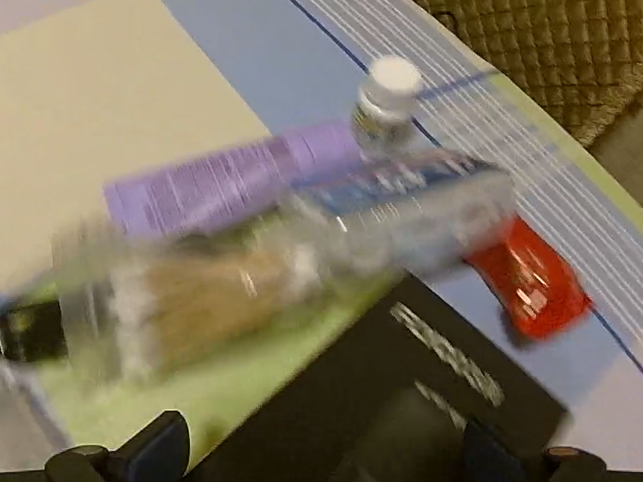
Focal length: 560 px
1. If tape were laid horizontally from the left edge of the picture, which would it reach using less tape, the white cap near column 390, row 87 or the red snack packet near column 532, row 281?
the white cap
2. If the image is given a quarter turn counterclockwise, would the white cap near column 390, row 87 end up above or below the red snack packet near column 532, row 281?
below
